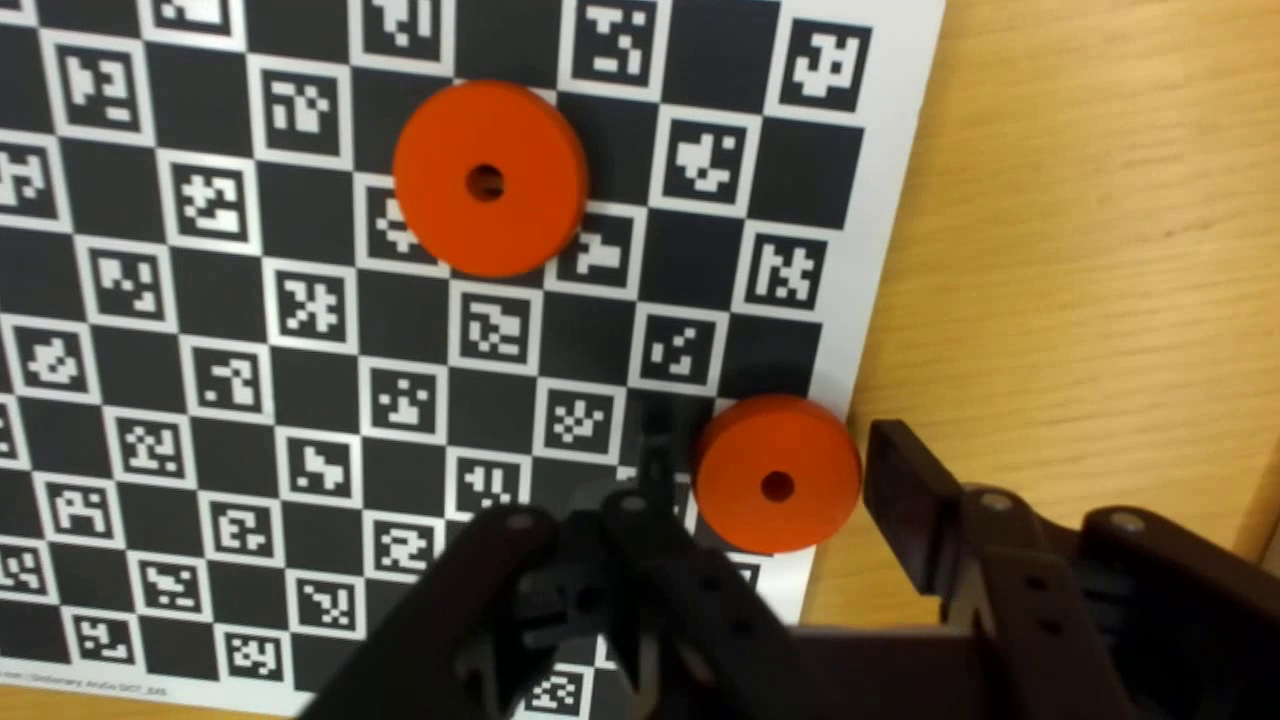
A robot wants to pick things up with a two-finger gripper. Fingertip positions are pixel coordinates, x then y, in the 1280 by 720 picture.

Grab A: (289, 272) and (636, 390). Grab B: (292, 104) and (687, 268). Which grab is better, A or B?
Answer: B

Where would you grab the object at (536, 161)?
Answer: [[415, 33], [571, 306]]

